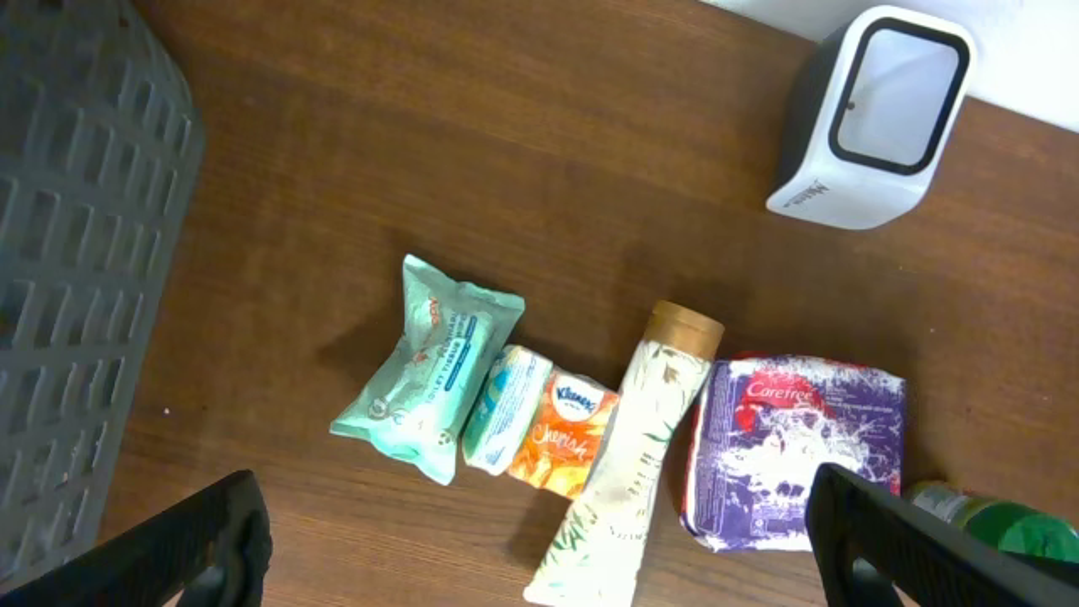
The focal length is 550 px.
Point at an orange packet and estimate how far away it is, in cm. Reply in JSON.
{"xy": [557, 454], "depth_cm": 34.7}
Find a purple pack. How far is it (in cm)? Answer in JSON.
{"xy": [796, 412], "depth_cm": 33.5}
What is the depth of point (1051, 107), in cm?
42.7
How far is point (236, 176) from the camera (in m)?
0.357
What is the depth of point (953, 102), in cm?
34.3
